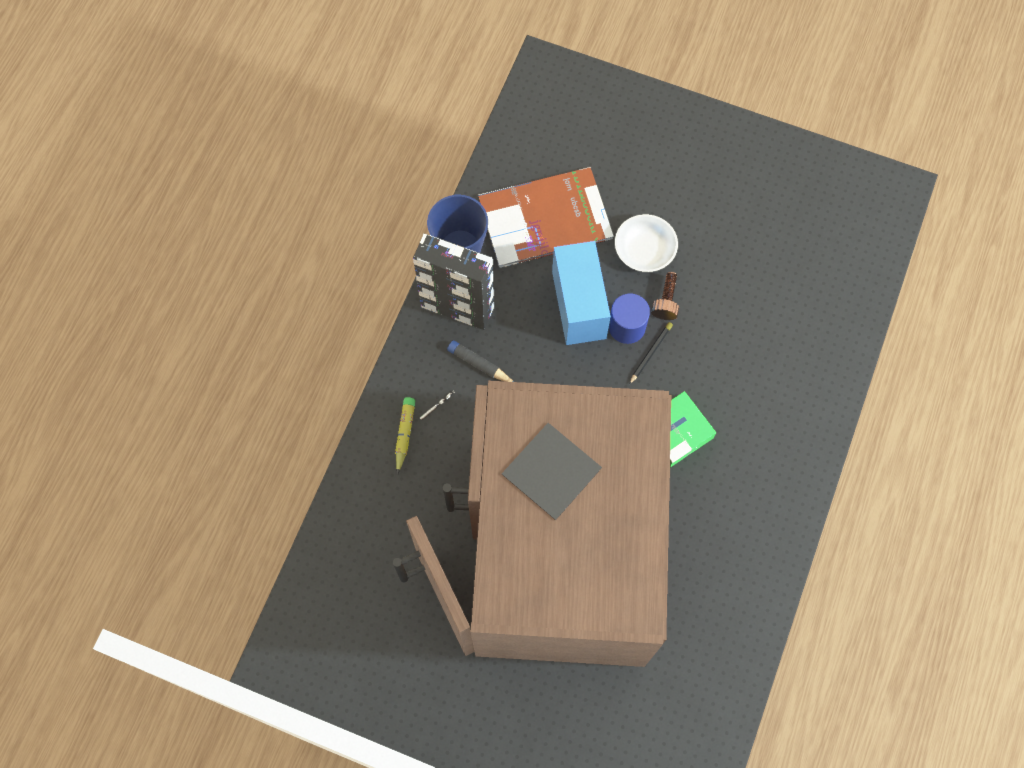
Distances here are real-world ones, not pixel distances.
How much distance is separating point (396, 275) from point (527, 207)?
2.871 ft

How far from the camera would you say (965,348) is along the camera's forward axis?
106.09 inches

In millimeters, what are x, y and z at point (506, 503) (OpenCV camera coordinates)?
(-7, 144, 1552)

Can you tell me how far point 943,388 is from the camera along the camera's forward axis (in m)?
2.666

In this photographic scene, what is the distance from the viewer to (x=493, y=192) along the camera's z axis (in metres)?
1.924

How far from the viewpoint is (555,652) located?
162.5cm

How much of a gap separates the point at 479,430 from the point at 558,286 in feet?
1.109

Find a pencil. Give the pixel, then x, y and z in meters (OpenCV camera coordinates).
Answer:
(651, 351), at (0.200, -0.046, 1.844)

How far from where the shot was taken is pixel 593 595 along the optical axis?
1.516 meters

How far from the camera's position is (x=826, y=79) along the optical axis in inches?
114.43

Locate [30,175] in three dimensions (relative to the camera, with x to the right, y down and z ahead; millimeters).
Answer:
(-1055, -457, 2826)

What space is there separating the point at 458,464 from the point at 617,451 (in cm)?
30.4

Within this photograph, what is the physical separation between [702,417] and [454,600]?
18.89 inches

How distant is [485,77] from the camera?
290.8cm

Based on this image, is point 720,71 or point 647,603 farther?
point 720,71

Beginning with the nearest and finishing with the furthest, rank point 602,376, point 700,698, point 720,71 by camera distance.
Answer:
point 700,698 → point 602,376 → point 720,71

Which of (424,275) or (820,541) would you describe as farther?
(820,541)

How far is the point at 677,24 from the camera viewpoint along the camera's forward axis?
9.691 ft

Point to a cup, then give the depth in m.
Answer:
(459, 221), 1.890 m
